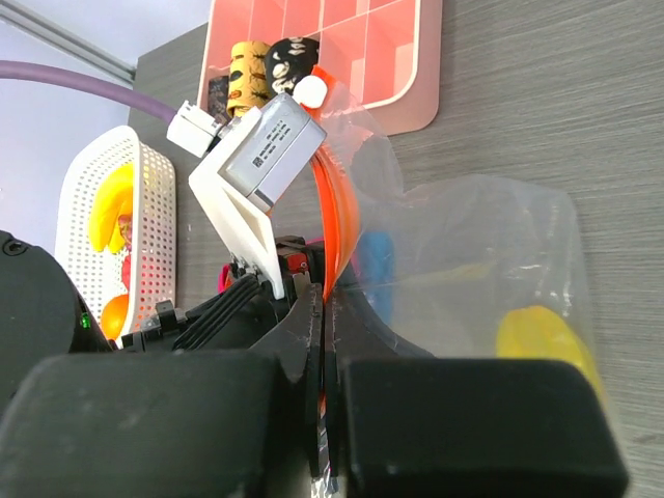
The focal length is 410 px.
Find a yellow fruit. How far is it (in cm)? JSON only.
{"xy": [114, 201], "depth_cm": 65.8}
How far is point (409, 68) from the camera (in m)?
0.441
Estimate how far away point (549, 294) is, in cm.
33.9
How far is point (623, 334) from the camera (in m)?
0.306
